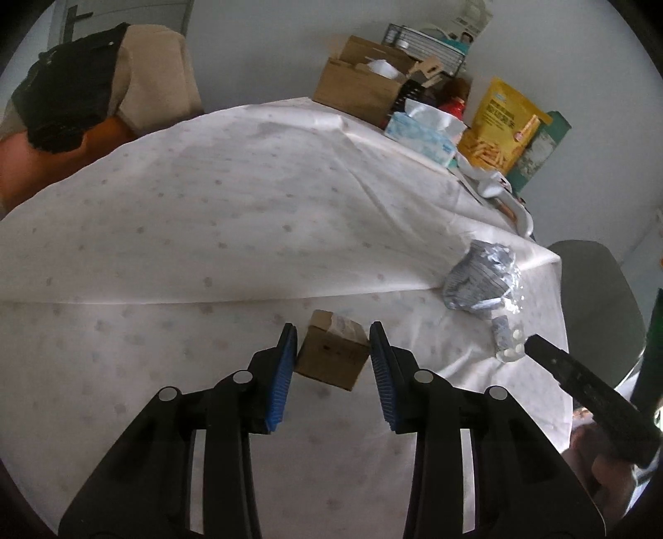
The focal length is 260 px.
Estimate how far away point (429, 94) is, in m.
0.64
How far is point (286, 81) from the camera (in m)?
0.87
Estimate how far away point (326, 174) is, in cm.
28.3
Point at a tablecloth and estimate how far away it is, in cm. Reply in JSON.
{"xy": [207, 216], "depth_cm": 18.9}
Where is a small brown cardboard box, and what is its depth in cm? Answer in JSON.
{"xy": [333, 354], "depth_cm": 10.8}
